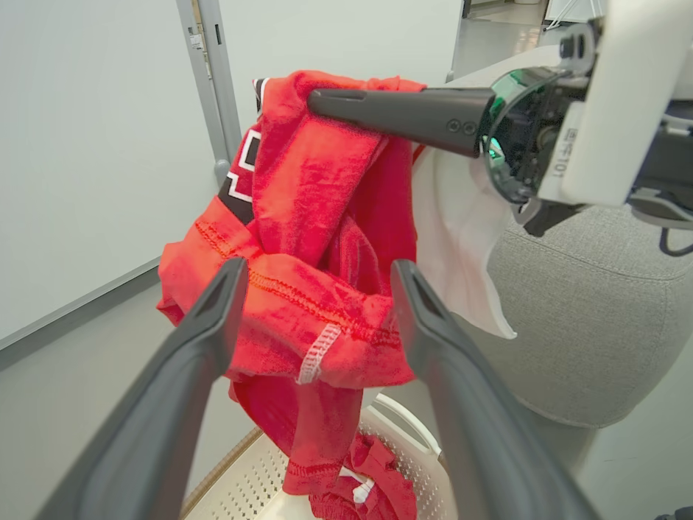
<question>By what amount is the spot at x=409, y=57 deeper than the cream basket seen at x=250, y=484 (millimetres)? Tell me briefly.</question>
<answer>Approximately 717 millimeters.</answer>
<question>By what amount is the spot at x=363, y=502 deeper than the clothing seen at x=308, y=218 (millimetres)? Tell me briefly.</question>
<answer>Approximately 245 millimeters.</answer>
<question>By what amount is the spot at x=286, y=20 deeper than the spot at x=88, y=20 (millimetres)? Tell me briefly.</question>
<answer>Approximately 263 millimeters.</answer>
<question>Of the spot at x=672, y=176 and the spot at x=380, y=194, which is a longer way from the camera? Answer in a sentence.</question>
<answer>The farther one is the spot at x=380, y=194.</answer>
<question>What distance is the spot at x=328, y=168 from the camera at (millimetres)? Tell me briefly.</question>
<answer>Depth: 169 millimeters.</answer>
